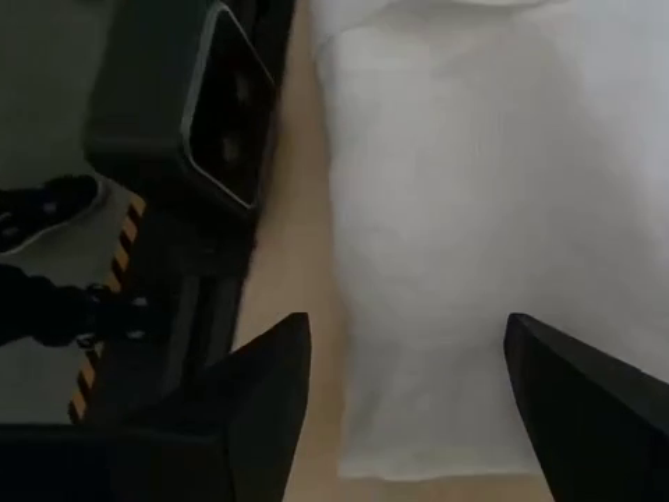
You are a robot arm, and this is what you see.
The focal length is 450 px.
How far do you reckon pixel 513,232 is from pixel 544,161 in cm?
2 cm.
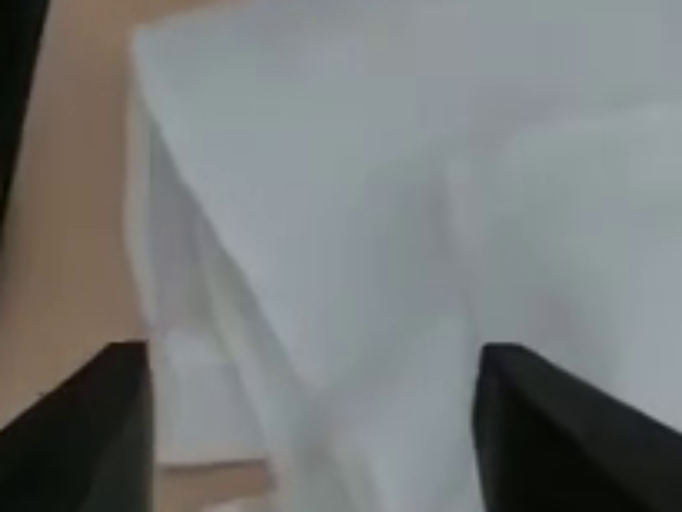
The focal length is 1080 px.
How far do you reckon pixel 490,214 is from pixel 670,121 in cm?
5 cm.
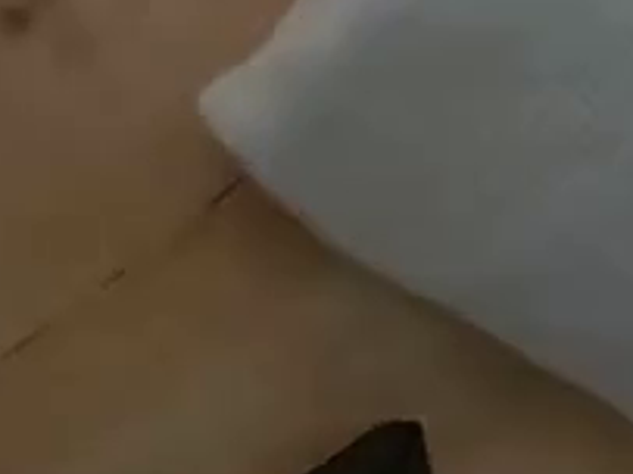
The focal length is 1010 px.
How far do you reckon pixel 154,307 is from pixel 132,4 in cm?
3 cm.
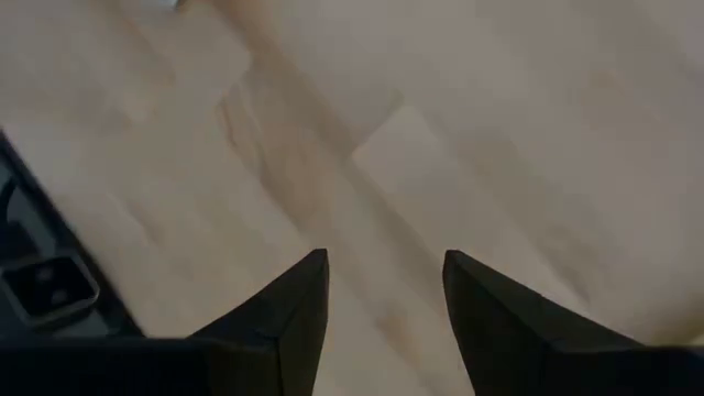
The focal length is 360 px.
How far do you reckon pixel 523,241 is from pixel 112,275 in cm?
28 cm.
